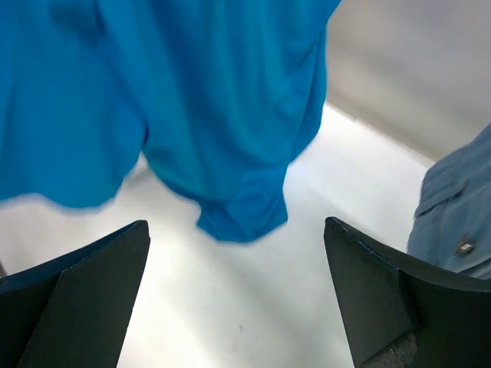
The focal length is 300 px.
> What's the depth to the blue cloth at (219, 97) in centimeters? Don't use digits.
Thirty-seven centimetres.
